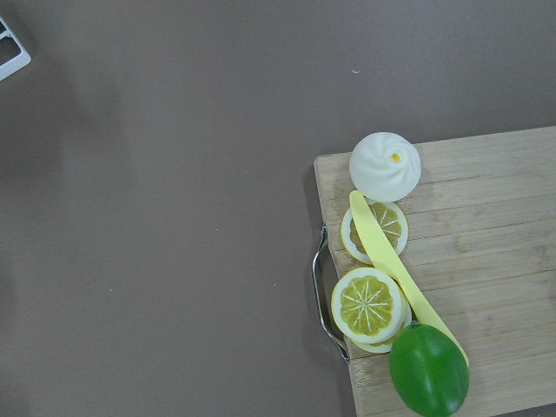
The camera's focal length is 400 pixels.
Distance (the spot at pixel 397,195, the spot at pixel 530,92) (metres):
0.201
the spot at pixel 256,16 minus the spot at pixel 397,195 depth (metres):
0.064
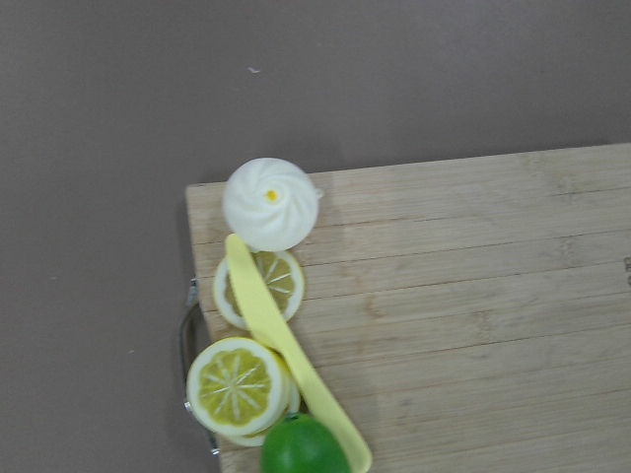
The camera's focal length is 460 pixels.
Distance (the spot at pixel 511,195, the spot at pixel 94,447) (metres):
0.333
